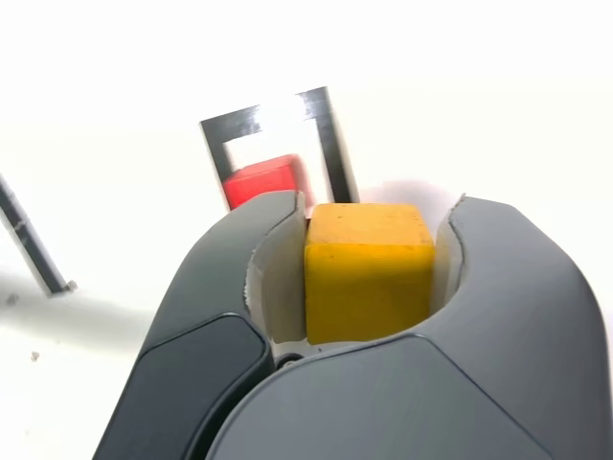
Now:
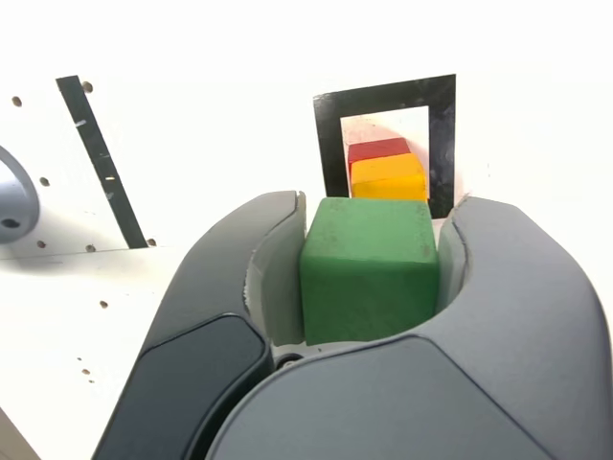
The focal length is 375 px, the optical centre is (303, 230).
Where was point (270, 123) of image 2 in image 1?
[156, 155]
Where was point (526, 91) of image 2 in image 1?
[397, 93]
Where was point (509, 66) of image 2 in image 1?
[374, 71]
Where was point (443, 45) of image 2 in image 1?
[305, 58]
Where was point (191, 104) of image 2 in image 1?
[77, 146]
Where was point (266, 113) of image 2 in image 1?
[150, 146]
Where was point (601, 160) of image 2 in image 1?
[492, 154]
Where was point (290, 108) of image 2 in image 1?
[172, 139]
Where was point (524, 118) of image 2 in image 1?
[403, 120]
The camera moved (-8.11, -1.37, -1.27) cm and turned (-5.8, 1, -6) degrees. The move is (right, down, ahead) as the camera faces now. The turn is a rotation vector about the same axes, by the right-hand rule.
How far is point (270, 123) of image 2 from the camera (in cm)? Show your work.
In image 1: (156, 155)
Lens distortion: small
Without the rotation = (156, 155) rotated by (5.8, -1, 6) degrees = (155, 98)
Disparity in x = 155 - 270 = -115 px
Pixels from centre = 155 - 303 = -148 px
Depth = (focal length * move right - pixels from centre * move ahead) / disparity = (375 * (-8.11) - (-148) * (-1.27)) / (-115) = (-3041.25 - 187.96) / (-115) = -3229.21 / (-115) = 28.1 cm
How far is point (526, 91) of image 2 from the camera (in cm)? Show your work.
In image 1: (397, 93)
Lens distortion: small
Without the rotation = (397, 93) rotated by (5.8, -1, 6) degrees = (410, 60)
Disparity in x = 410 - 526 = -116 px
Pixels from centre = 410 - 303 = 107 px
Depth = (focal length * move right - pixels from centre * move ahead) / disparity = (375 * (-8.11) - 107 * (-1.27)) / (-116) = (-3041.25 - (-135.89)) / (-116) = -2905.36 / (-116) = 25.0 cm
